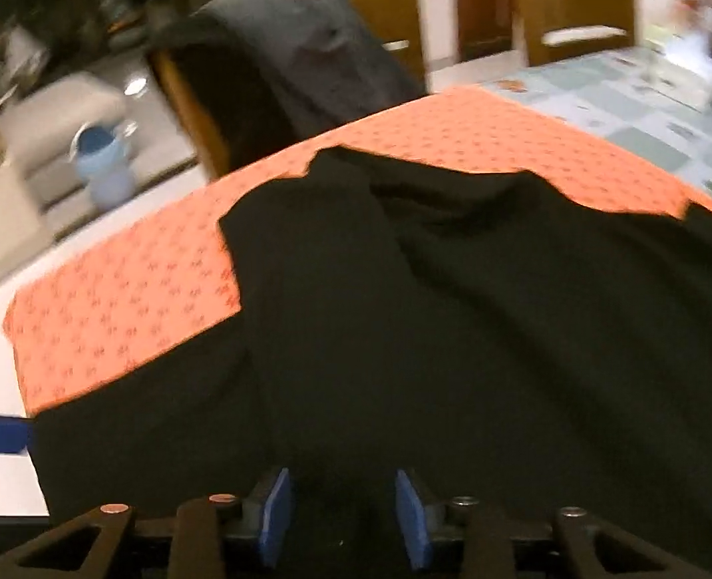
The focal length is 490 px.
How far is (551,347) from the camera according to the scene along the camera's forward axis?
0.953 feet

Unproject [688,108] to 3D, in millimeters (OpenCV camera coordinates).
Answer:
(499, -291, 593)

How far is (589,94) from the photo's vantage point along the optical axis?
608mm

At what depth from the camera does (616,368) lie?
0.28 metres

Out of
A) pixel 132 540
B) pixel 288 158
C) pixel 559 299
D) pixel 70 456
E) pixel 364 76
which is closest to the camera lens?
pixel 132 540

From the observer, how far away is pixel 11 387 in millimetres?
1386

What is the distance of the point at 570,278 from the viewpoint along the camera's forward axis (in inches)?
13.21

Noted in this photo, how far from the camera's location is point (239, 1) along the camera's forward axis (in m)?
0.60

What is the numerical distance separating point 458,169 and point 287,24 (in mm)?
336

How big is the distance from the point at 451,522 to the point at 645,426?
21.6cm

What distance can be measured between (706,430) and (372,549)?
212 mm

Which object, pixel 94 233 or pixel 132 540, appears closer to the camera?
pixel 132 540

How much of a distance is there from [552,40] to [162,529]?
971 millimetres

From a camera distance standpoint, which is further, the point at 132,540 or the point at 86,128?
the point at 86,128

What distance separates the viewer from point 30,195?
189.0 cm

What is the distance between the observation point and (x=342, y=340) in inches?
11.84

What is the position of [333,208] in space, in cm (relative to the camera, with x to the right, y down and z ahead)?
(-1.8, -6.3, 38.5)

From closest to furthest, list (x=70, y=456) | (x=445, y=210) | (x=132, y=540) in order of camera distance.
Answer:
(x=132, y=540)
(x=70, y=456)
(x=445, y=210)

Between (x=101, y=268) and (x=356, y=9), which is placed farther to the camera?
(x=356, y=9)

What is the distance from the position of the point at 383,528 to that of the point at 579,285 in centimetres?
21.9

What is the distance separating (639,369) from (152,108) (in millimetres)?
3290

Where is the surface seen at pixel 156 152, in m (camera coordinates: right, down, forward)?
(-1.054, -0.759, 2.449)

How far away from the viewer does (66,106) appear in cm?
219.6
